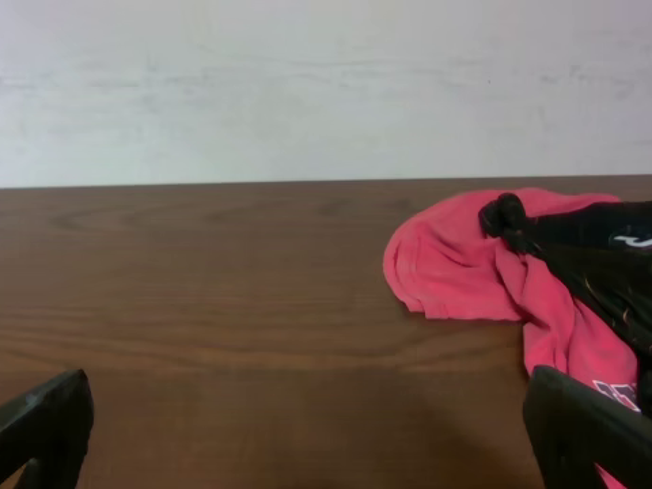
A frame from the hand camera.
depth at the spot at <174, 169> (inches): 23.8
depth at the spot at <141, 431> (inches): 11.0
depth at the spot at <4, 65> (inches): 20.8
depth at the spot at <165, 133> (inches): 22.8
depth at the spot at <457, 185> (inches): 23.7
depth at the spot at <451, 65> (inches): 21.5
